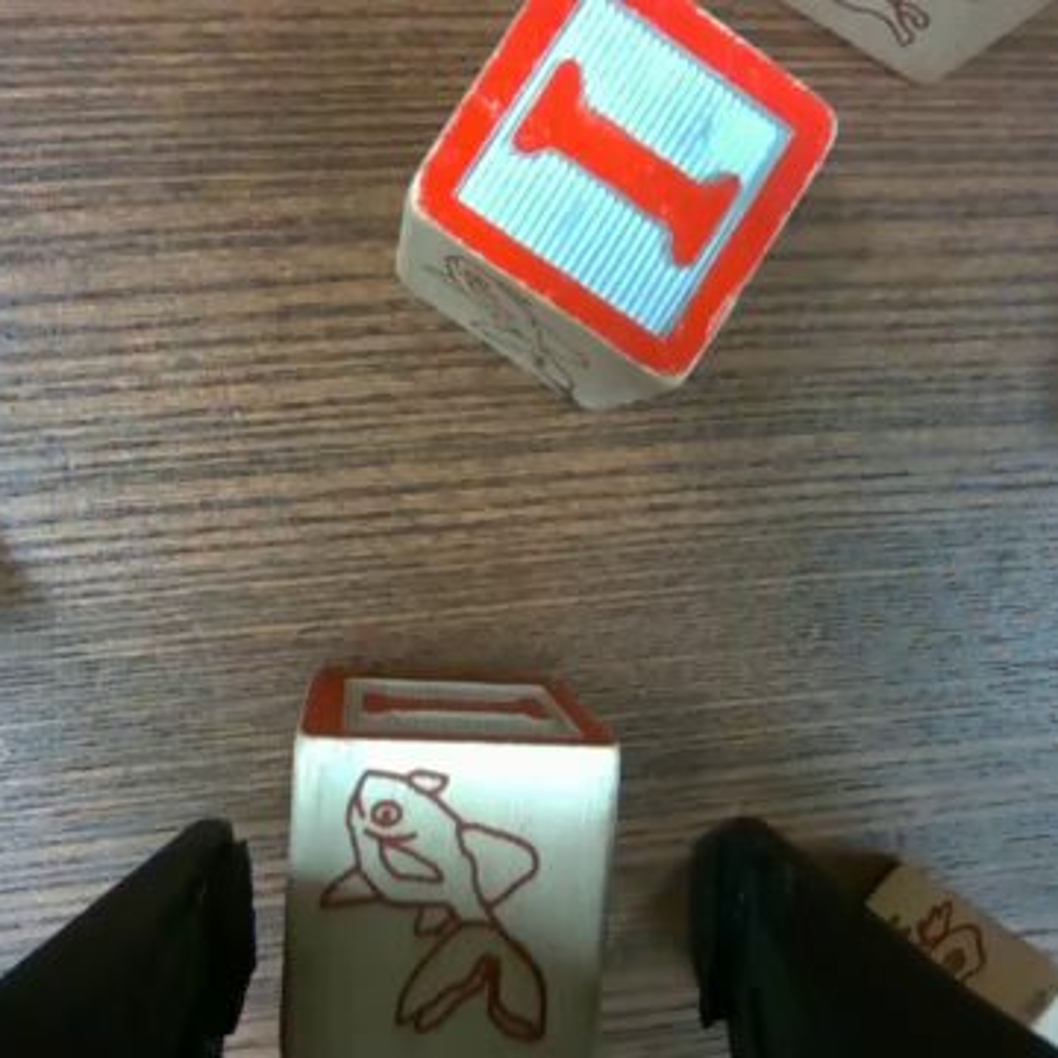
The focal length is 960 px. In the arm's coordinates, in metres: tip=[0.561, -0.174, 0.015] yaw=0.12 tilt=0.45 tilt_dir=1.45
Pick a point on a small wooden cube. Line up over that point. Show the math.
Small wooden cube: pixel (456, 774)
Where the gripper would land: (478, 869)
Gap right in the image ≈ -0.004 m
Gap up in the image ≈ 0.013 m
Image right, in the arm's axes = (cos(yaw), sin(yaw)) = (cos(0.12), sin(0.12)) = (0.993, 0.120)
Image up, in the arm's axes = (-sin(yaw), cos(yaw)) = (-0.120, 0.993)
Move = gap right × image right + gap up × image up = -0.004 × (0.993, 0.120) + 0.013 × (-0.120, 0.993) = (-0.006, 0.012) m
New position = tip + move = (0.561, -0.174) + (-0.006, 0.012) = (0.555, -0.162) m
Length of the move = √((-0.006)² + 0.012²) = 0.013 m
Lined up to begin with (within 0.02 m)? 0.013 < 0.02, so yes
